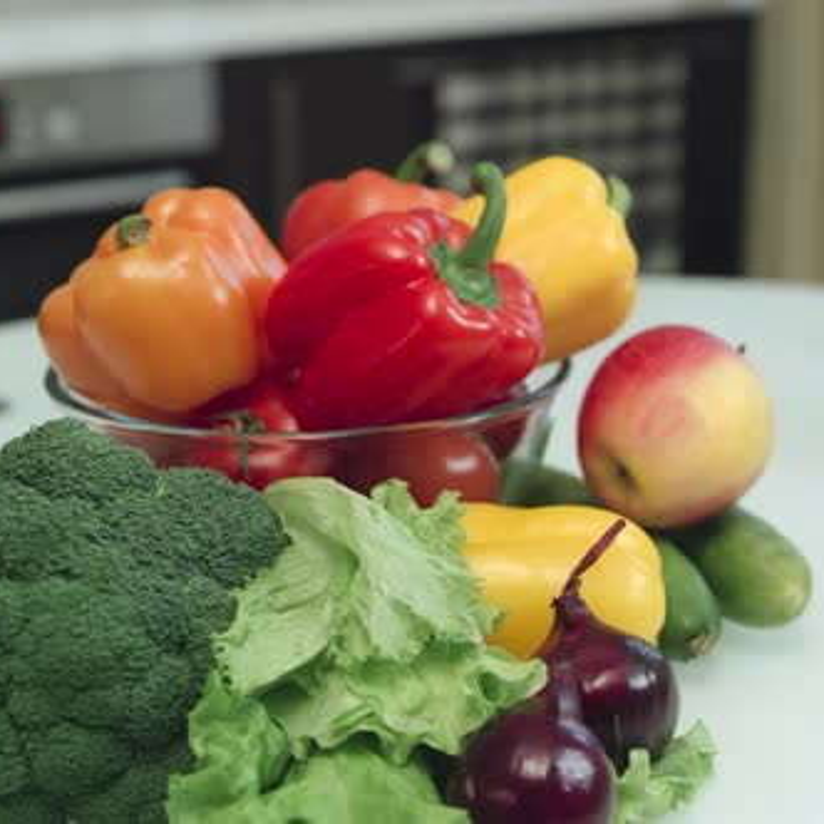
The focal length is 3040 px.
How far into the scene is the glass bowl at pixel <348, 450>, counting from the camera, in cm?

119.9 cm

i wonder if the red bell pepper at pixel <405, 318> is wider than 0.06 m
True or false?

true

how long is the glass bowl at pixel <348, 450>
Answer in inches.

7.7 in

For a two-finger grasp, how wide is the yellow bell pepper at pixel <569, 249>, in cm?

8.2 cm

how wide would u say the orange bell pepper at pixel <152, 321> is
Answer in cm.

8.8 cm

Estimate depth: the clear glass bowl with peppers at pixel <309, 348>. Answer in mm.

1237 mm

